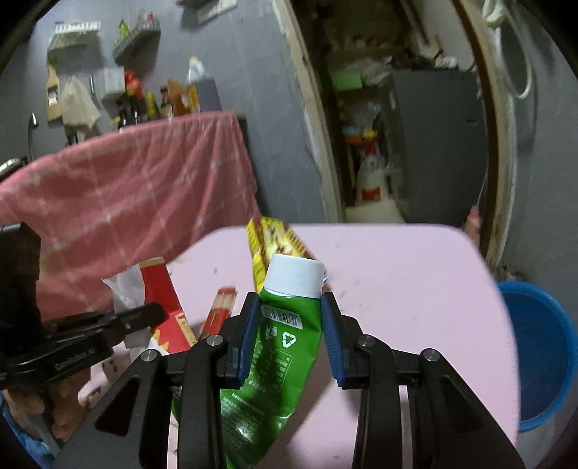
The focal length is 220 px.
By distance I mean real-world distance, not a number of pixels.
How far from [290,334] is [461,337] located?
5.27 inches

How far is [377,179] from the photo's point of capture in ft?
4.857

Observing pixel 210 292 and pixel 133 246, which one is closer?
pixel 210 292

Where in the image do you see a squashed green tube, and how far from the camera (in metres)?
(285, 346), 0.110 metres

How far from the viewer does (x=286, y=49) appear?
516mm

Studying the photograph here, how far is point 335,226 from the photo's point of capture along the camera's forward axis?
0.328 m

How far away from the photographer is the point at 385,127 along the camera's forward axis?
120.3 cm

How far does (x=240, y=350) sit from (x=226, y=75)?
83.7cm

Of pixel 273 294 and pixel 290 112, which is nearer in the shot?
pixel 273 294

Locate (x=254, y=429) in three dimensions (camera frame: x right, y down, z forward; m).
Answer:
(-0.017, 0.099, 0.084)

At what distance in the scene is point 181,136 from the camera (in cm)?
41.5

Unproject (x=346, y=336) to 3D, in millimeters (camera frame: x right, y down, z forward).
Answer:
(24, 39, 82)

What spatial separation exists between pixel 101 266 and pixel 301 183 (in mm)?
649

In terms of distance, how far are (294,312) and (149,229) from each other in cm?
34.8

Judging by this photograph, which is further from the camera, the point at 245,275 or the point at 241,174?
the point at 241,174

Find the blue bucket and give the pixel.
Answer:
(541,346)

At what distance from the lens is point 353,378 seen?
2.48 inches

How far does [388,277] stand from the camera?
0.206m

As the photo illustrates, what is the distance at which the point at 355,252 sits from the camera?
25.8 cm
